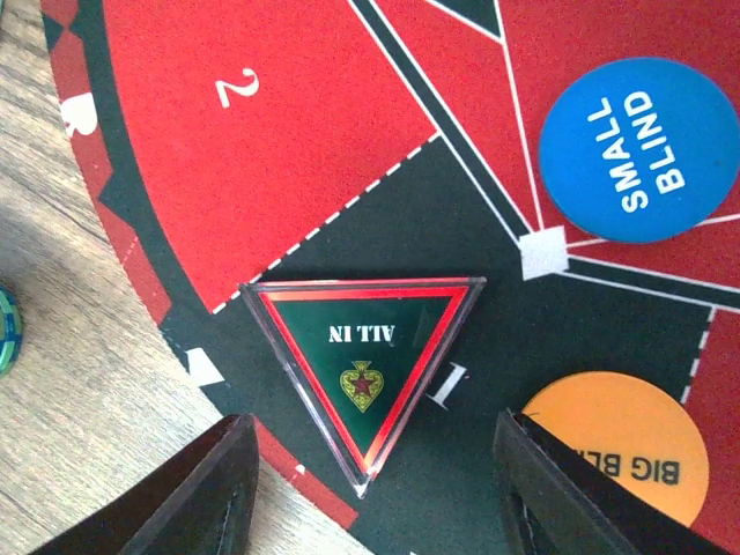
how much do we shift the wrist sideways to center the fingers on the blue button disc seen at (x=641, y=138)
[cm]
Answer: right by 6.9
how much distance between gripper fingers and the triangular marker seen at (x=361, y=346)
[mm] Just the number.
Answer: 38
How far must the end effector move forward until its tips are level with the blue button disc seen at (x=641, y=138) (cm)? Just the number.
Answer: 5.1
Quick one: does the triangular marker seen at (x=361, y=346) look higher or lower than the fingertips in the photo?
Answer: higher
